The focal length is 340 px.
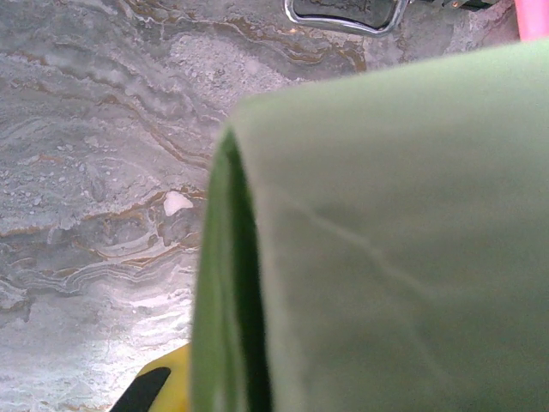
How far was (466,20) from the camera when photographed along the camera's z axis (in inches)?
12.74

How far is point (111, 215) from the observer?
0.831ft

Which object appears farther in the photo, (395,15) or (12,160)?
(395,15)

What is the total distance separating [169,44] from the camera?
0.260 metres

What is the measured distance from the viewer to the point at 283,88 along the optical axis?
0.926ft

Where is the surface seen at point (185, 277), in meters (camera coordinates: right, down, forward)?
(-0.074, 0.056, 0.267)

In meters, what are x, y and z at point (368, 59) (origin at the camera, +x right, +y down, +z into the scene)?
(0.080, -0.132, 0.300)

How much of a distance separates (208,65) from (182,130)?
5.6 cm

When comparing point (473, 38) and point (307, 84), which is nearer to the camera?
point (307, 84)

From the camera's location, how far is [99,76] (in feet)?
0.816

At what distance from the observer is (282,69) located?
282 mm

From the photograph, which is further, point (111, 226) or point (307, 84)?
point (307, 84)

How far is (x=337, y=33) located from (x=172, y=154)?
0.176 metres

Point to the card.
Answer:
(385,240)

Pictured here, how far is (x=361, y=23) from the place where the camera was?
28.7 cm

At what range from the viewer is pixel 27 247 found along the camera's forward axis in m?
0.240

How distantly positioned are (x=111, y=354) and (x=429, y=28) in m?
0.394
